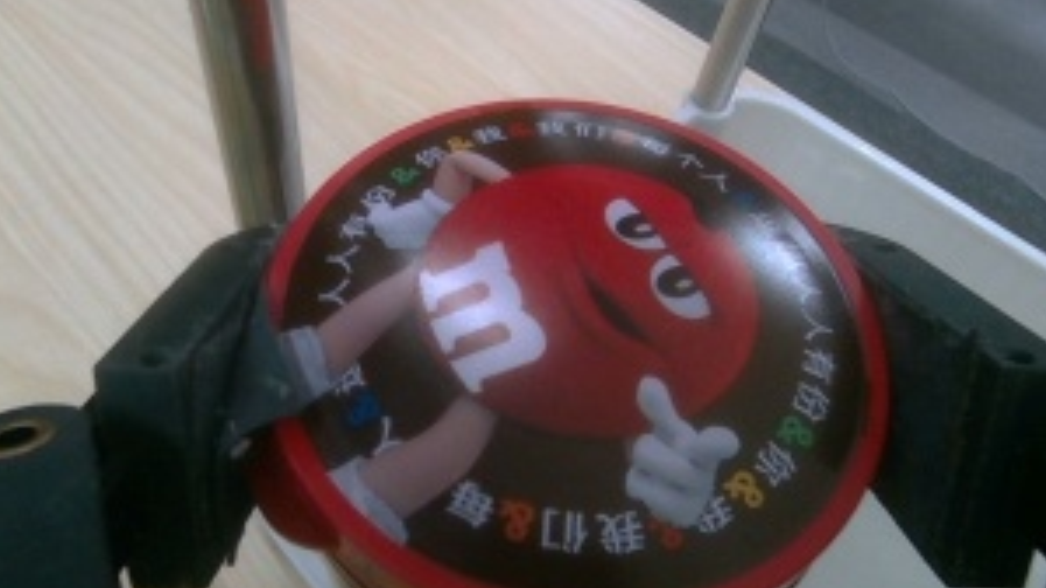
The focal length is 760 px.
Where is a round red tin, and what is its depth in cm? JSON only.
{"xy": [578, 362], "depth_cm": 7.5}
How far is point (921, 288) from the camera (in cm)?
8.0
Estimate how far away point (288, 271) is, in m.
0.082
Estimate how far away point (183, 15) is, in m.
0.378
